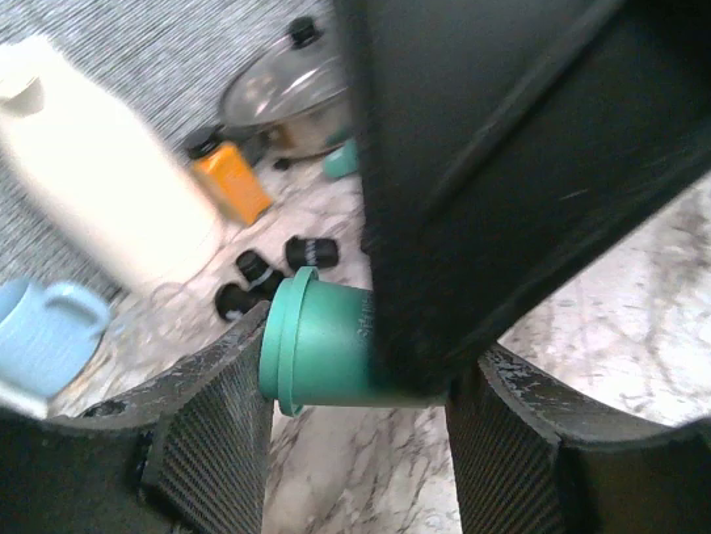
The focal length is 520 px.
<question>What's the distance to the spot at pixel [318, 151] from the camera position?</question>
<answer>22.8 in</answer>
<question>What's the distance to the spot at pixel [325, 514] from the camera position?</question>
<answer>12.2 in</answer>
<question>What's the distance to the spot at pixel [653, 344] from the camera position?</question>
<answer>11.5 in</answer>
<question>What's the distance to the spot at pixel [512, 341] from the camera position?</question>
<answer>13.1 in</answer>
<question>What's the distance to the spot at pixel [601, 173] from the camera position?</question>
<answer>2.9 in</answer>
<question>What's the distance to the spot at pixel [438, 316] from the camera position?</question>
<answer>3.6 in</answer>
